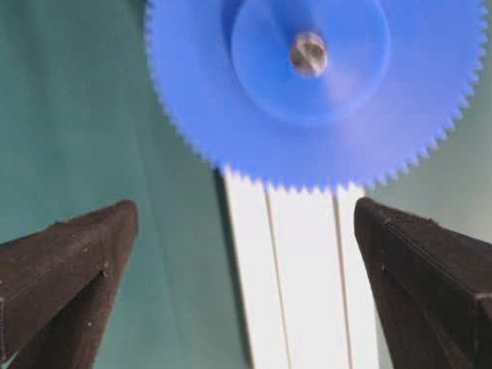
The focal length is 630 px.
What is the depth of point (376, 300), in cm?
14.1
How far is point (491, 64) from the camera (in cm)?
26.3
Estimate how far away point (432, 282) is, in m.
0.105
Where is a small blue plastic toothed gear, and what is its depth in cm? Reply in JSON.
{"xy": [306, 72], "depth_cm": 19.3}
